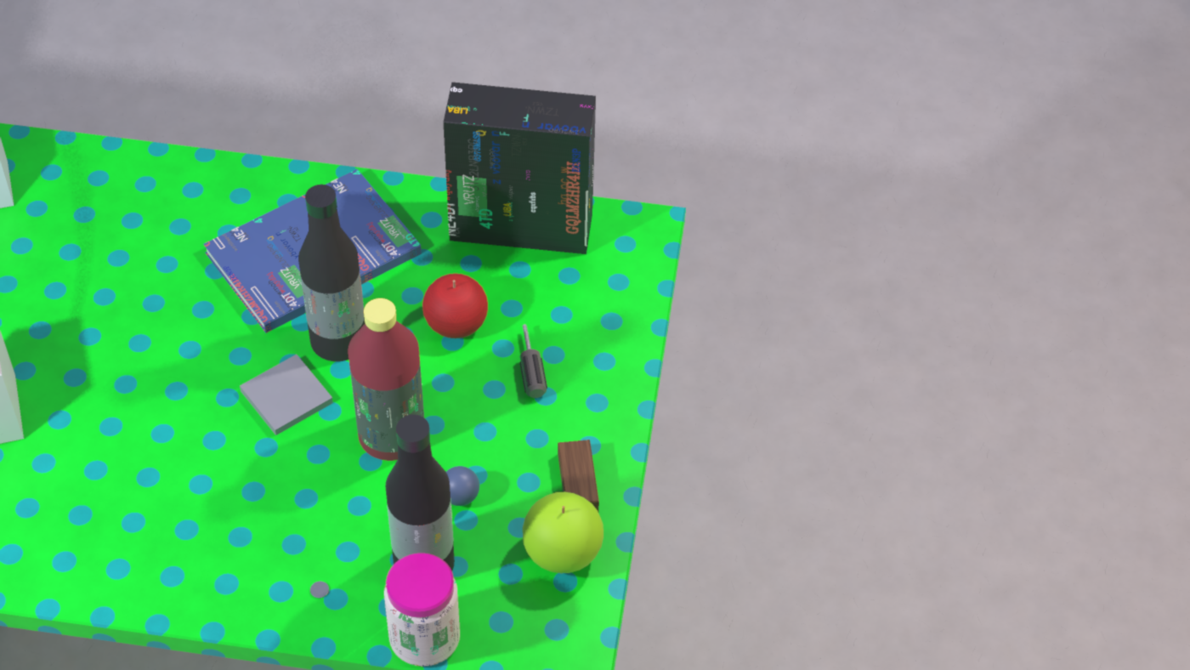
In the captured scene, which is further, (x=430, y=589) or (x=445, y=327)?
(x=445, y=327)

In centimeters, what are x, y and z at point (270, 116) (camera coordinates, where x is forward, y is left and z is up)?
(341.4, 52.2, 35.2)

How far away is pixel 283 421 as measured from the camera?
2.171 m

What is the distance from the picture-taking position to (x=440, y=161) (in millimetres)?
3362

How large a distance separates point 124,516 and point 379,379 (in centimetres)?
30.1

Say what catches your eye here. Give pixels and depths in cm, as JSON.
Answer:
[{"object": "block", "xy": [578, 470], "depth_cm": 212.7}, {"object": "ball", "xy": [462, 485], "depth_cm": 209.7}]

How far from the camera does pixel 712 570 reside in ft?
9.576

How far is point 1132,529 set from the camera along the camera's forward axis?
9.753 ft

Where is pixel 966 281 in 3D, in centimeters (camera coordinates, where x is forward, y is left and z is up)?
(323.6, -56.7, 8.1)

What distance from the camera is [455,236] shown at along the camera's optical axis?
7.630ft

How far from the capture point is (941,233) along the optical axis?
3.294 metres

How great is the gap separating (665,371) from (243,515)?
43.79 inches

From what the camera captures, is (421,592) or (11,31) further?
(11,31)

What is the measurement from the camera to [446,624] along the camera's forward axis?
1.967 m

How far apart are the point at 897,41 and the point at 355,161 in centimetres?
92.8

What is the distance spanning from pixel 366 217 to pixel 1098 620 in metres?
1.203

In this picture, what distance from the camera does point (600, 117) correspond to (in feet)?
11.242
